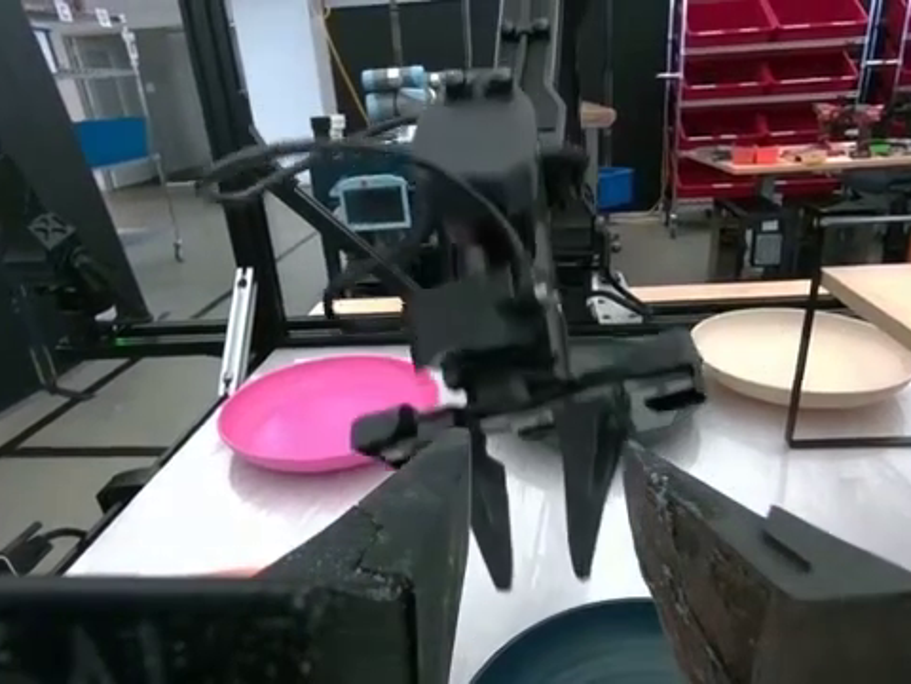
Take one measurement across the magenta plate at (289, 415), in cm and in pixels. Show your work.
Physical size ≈ 18.2 cm
Edge pixels: (218, 427), (437, 402)
Size in the image = √((437 − 218)² + (427 − 402)²) = 220 px
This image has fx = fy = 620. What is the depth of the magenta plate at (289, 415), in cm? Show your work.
Distance from the camera = focal length × physical size ÷ size in the image = 620 × 18.2 ÷ 220 = 51.3 cm
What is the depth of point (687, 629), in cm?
7.8
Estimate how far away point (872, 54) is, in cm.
331.9
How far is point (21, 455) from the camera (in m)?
1.994
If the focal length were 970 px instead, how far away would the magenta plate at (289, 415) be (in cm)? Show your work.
Distance from the camera = focal length × physical size ÷ size in the image = 970 × 18.2 ÷ 220 = 80.2 cm
